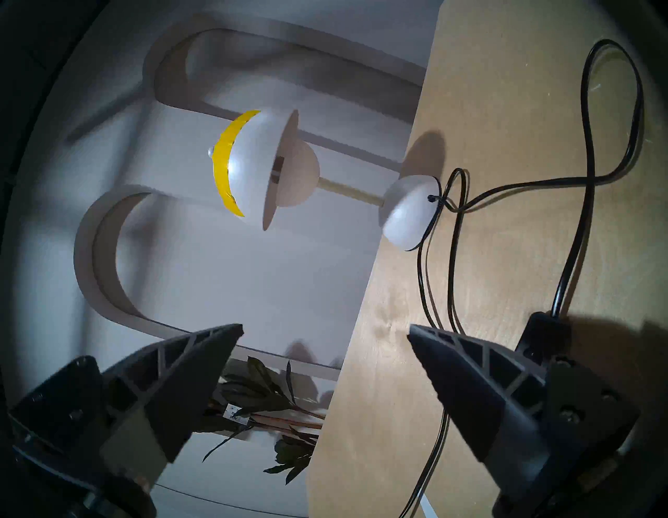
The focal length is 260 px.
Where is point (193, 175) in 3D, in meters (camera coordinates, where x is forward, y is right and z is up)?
(1.364, -0.772, 0.462)

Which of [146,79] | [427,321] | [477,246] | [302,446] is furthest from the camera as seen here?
[146,79]

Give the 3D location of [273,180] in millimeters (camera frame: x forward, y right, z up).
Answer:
(338, -76, 105)

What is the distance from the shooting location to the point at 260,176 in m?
0.282

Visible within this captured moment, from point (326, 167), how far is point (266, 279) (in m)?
0.772

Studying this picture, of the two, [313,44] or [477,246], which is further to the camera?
[313,44]

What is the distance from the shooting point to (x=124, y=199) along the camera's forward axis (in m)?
1.463

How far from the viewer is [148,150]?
4.336 ft

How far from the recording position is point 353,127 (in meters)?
1.689

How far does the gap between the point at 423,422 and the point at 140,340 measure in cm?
159.8

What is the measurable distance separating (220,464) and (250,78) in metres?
2.626

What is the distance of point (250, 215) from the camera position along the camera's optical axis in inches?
12.56

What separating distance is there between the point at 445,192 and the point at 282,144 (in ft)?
0.704

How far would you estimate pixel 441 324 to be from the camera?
0.262 meters

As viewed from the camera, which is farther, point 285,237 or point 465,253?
point 285,237

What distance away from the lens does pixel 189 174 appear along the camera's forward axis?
136.0 centimetres

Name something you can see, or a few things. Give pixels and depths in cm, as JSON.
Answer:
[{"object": "switch", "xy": [543, 335], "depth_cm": 13.4}]

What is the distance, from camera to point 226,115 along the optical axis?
5.177 feet
